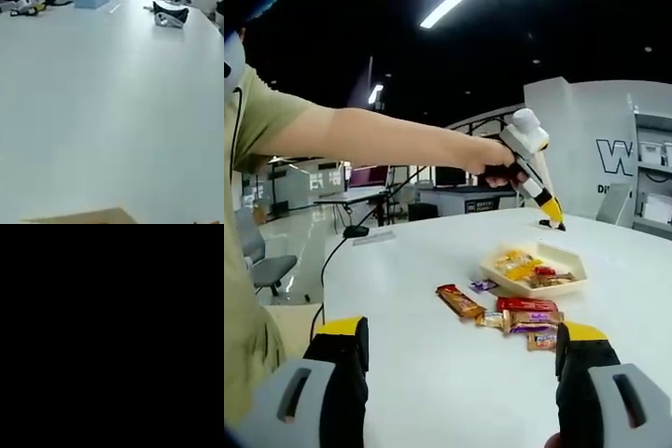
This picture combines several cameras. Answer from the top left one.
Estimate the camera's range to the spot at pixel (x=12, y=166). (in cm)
27.6 cm.
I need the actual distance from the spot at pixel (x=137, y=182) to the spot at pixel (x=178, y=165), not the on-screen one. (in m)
0.073 m.
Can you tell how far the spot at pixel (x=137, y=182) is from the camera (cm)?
28.3 cm.
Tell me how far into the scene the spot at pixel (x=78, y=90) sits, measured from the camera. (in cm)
43.7 cm.
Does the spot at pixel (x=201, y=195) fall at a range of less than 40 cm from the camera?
Yes.
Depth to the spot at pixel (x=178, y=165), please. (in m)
0.312 m.
